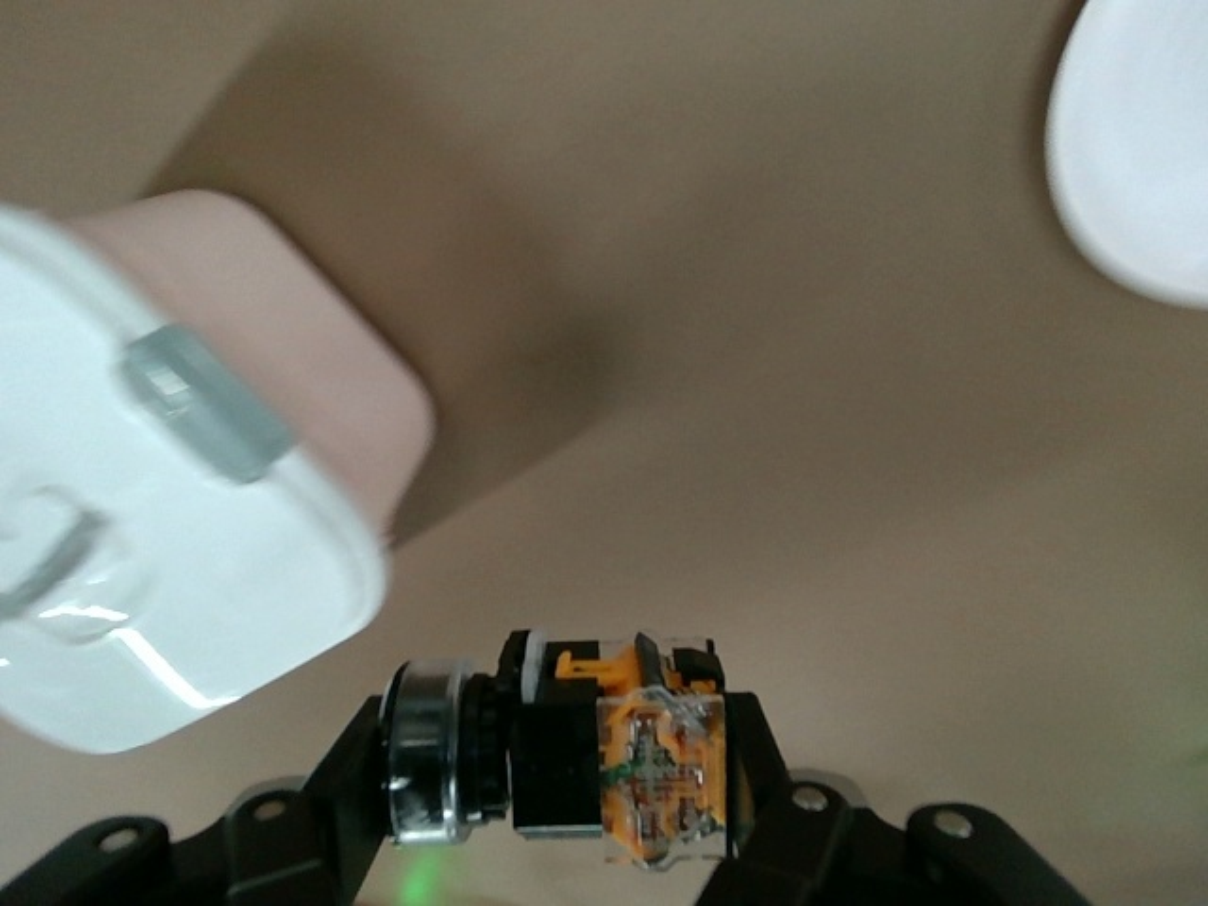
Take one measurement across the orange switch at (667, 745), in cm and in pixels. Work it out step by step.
True span ≈ 2.4 cm
Endpoints: (600, 766), (723, 729)
Span in the image = sqrt((723 - 600)^2 + (766 - 729)^2) = 128 px
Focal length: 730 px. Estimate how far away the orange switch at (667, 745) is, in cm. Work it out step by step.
Depth = focal length * true span / span in the image = 730 * 2.4 / 128 = 13.7 cm
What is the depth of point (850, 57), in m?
0.308
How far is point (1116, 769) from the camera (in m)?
0.510
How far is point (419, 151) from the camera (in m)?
0.364
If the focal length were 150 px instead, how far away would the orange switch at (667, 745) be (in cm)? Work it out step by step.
Depth = focal length * true span / span in the image = 150 * 2.4 / 128 = 2.8 cm
